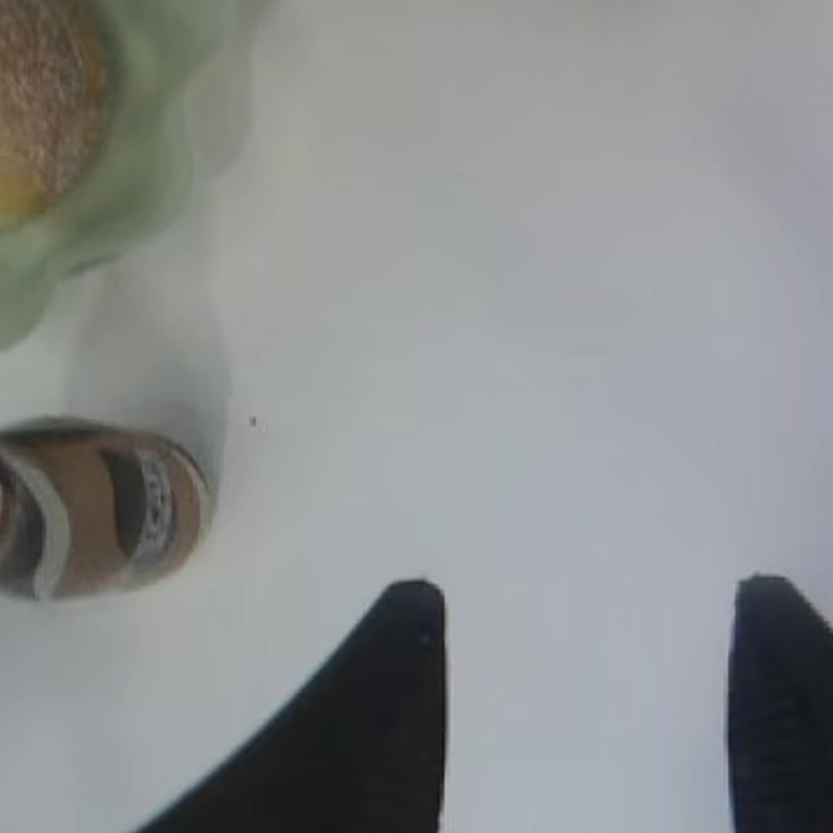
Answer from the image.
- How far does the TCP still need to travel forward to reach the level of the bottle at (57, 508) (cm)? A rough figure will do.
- Measured along the approach axis, the fingertips are short of the bottle at (57, 508) by 17 centimeters.
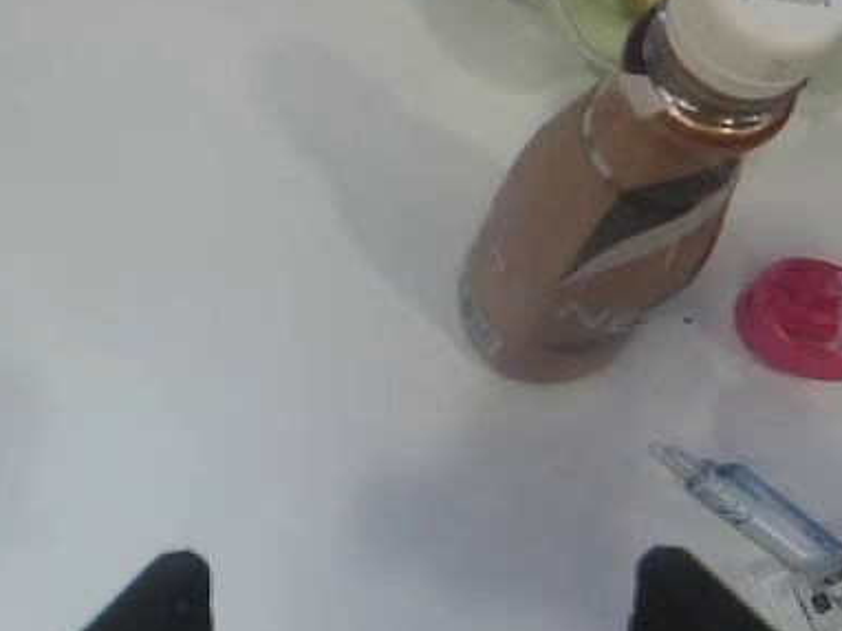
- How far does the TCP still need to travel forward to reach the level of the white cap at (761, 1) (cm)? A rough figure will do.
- Measured along the approach axis, the fingertips are short of the white cap at (761, 1) by 11 centimeters.
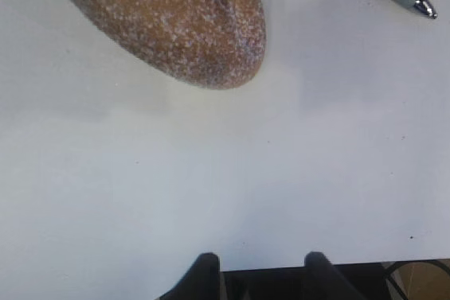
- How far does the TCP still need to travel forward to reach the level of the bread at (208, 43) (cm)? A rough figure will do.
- Measured along the approach axis, the fingertips are short of the bread at (208, 43) by 6 centimeters.
